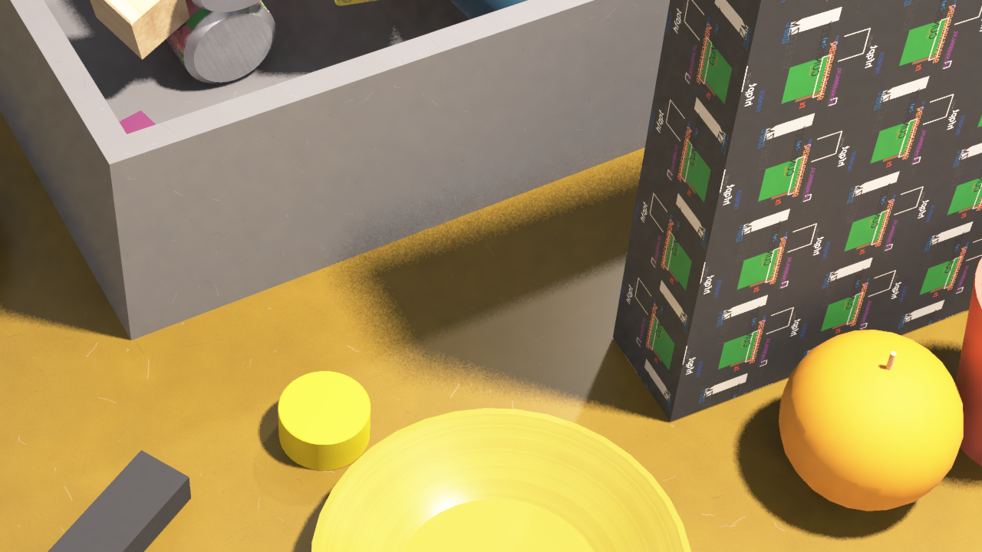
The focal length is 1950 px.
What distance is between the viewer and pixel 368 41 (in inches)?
42.30

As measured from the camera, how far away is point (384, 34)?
1079mm

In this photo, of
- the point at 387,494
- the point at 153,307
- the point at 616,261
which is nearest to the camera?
the point at 387,494

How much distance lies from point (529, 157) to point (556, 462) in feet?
0.60

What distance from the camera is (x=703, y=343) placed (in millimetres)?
879

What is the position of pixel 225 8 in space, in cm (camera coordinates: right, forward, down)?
(-13.5, 99.5, -13.7)

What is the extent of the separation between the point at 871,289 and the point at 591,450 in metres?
0.15

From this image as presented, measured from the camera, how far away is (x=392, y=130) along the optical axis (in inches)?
36.28

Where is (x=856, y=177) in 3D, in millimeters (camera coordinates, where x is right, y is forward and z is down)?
(157, 839, -42)

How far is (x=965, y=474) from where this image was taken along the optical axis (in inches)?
35.76

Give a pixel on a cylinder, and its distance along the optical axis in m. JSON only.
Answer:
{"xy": [324, 420], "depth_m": 0.881}

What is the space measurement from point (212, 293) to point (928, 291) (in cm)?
34.4

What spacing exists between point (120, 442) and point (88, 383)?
0.04 m

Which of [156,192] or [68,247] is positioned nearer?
[156,192]

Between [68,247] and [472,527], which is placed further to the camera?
[68,247]

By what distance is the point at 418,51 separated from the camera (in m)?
0.90

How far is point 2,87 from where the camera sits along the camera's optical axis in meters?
1.00

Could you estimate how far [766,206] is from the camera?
0.82 metres
